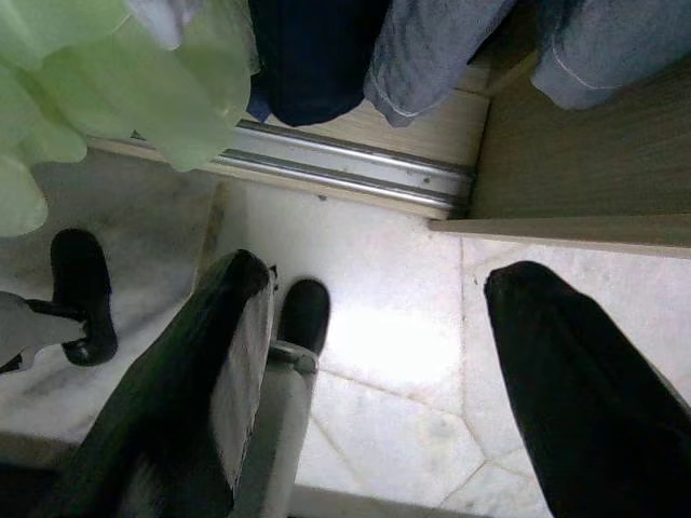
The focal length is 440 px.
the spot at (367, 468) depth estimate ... 67.3 cm.
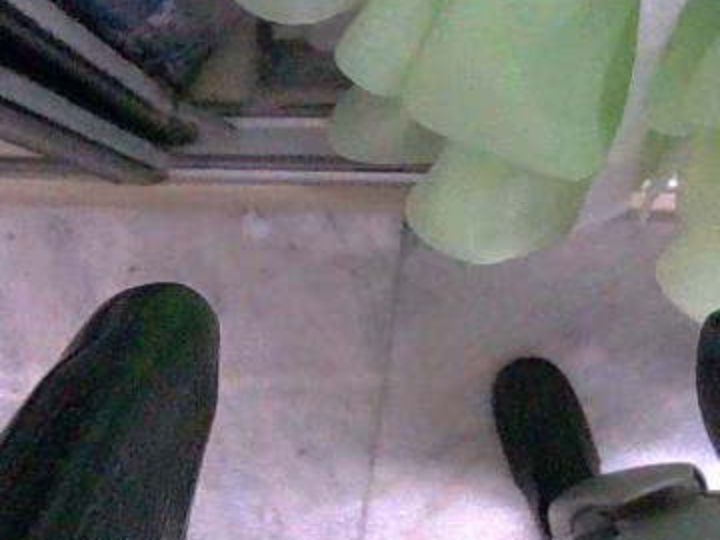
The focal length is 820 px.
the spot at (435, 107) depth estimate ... 26.8 cm.
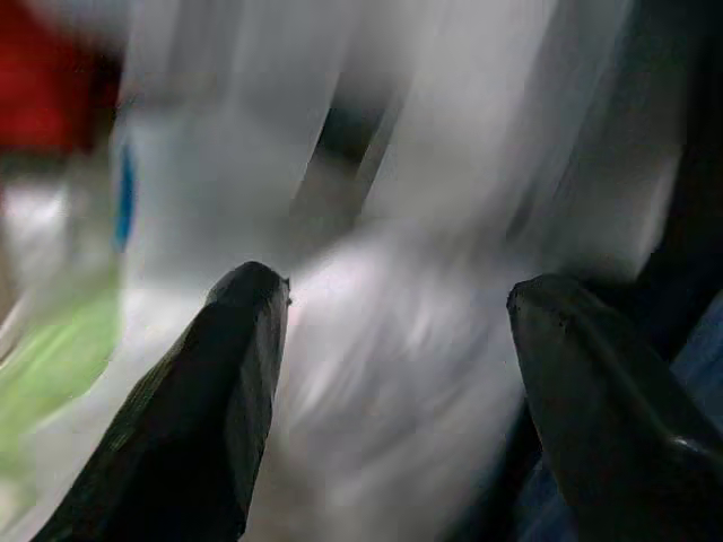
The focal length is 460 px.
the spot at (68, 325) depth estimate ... 19.6 cm.
